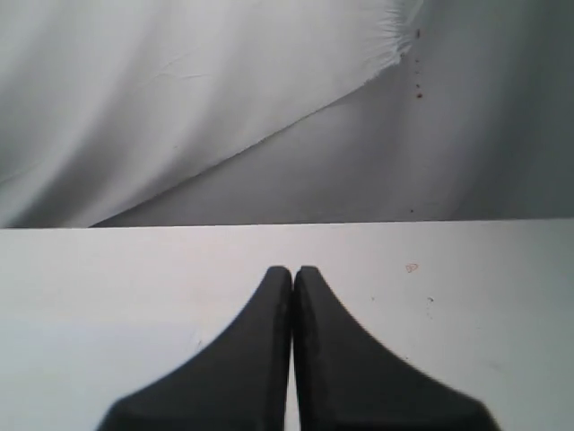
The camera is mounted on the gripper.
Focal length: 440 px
range to point column 189, row 254: 0.660 metres
spatial distance point column 277, row 237 to point column 498, row 200: 0.531 metres
farthest of point column 425, row 81 and point column 277, row 237: point column 425, row 81
